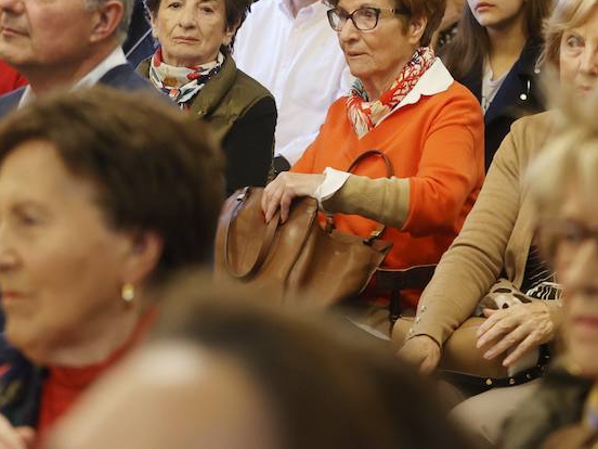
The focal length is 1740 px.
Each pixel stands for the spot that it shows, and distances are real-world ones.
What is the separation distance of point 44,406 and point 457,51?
9.70 ft

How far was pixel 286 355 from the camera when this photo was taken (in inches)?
35.7

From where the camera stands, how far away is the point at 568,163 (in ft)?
6.12

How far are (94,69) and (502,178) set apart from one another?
0.86 metres

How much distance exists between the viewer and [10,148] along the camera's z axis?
7.13ft

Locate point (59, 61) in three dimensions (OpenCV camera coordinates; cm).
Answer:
(-48, -33, 344)

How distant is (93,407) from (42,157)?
126 centimetres

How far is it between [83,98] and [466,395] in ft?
4.98

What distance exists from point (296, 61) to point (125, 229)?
3.25 metres

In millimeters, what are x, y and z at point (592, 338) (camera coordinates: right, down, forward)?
(301, 118, 1837)

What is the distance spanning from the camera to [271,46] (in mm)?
5529

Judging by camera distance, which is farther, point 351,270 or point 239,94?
point 239,94

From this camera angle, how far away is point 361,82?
408cm

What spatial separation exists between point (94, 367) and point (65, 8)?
1.46 m

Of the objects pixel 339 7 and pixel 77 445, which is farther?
pixel 339 7

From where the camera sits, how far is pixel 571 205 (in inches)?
73.1

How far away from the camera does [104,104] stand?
2.14 meters

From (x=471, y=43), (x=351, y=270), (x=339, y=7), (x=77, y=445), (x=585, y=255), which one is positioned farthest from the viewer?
(x=471, y=43)

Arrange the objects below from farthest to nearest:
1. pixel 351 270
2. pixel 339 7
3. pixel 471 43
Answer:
pixel 471 43 > pixel 339 7 > pixel 351 270

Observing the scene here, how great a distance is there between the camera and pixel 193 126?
2.17 meters

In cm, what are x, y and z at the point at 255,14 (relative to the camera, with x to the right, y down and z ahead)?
(-14, -69, 568)

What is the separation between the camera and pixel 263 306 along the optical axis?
0.96 meters

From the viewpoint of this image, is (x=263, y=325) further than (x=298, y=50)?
No
